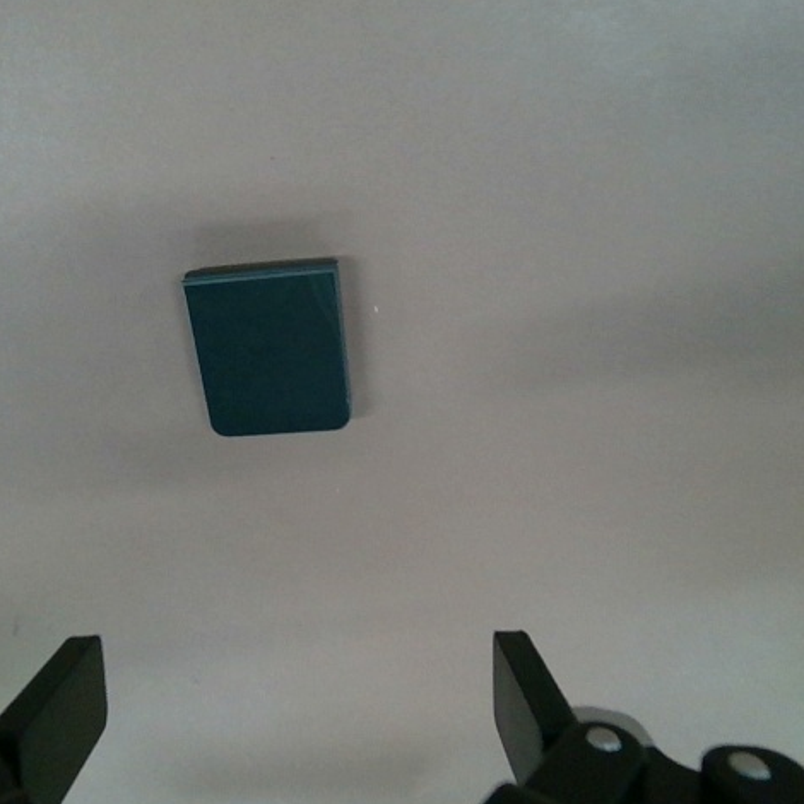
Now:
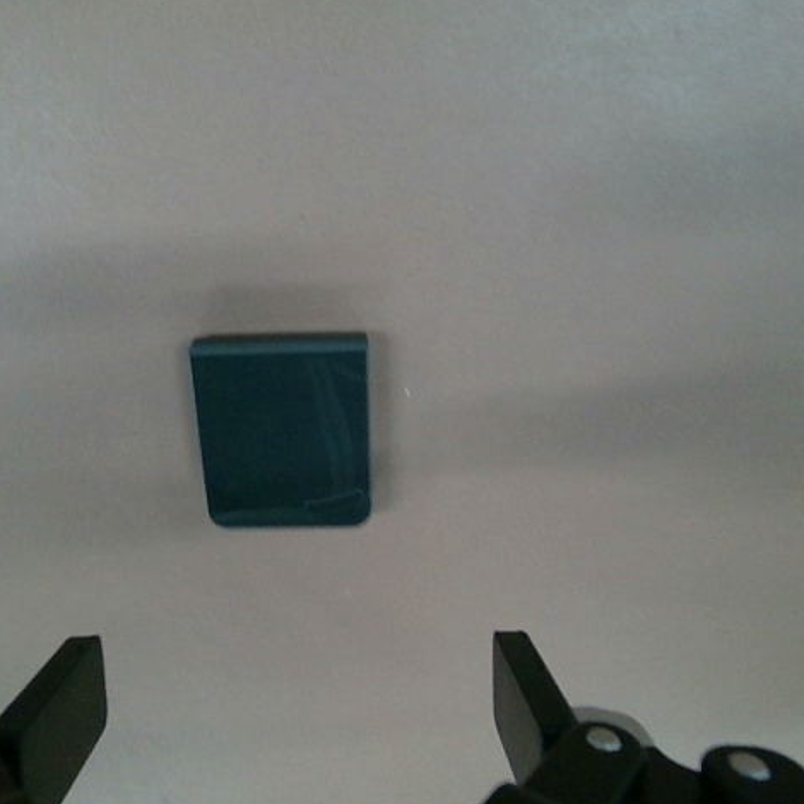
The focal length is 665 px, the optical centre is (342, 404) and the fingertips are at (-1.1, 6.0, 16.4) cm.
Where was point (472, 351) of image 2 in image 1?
[433, 269]
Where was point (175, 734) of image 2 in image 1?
[197, 624]
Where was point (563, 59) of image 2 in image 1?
[493, 0]
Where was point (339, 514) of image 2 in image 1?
[324, 419]
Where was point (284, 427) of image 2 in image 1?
[269, 345]
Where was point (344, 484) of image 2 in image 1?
[325, 393]
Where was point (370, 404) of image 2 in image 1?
[343, 321]
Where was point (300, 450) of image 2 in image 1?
[284, 364]
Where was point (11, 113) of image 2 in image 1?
[12, 82]
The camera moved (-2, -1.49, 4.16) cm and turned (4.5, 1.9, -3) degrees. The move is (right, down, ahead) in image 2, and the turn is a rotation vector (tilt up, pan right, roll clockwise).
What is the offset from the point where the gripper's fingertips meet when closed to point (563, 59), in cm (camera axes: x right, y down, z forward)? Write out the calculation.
Match in image 1: (493, 0)
Lens distortion: small
With the camera's turn undone = (493, 0) rotated by (-4.5, -1.9, 3) degrees = (483, 78)
Disparity in x = 483 - 563 = -80 px
Pixels from centre = 483 - 342 = 141 px
Depth = (focal length * move right - pixels from centre * move ahead) / disparity = (665 * (-2) - 141 * 4.16) / (-80) = (-1330 - 586.56) / (-80) = -1916.56 / (-80) = 24.0 cm
Right of the camera ~ 8.1 cm
Down from the camera ~ -12.6 cm
Offset = (right, down, depth) - fingertips = (8.1, -12.6, 24.0) - (-1.1, 6.0, 16.4) = (9.2, -18.6, 7.6) cm
If I closed now, would that point be between the fingertips? no
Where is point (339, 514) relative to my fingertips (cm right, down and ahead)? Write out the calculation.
Match in image 1: (324, 419)
Lens distortion: small
With the camera's turn undone = (324, 419) rotated by (-4.5, -1.9, 3) degrees = (300, 470)
Disparity in y = 470 - 514 = -44 px
Pixels from centre = 470 - 404 = 66 px
Depth = (focal length * move down - pixels from centre * move ahead) / disparity = (665 * (-1.49) - 66 * 4.16) / (-44) = (-990.85 - 274.56) / (-44) = -1265.41 / (-44) = 28.8 cm
Right of the camera = (x - centre x) * depth / focal length = (339 - 342) * 28.8 / 665 = -0.1 cm
Down from the camera = (y - centre y) * depth / focal length = (514 - 404) * 28.8 / 665 = 4.8 cm
Offset = (right, down, depth) - fingertips = (-0.1, 4.8, 28.8) - (-1.1, 6.0, 16.4) = (1.0, -1.2, 12.4) cm
If I closed now, would that point be between the fingertips? no
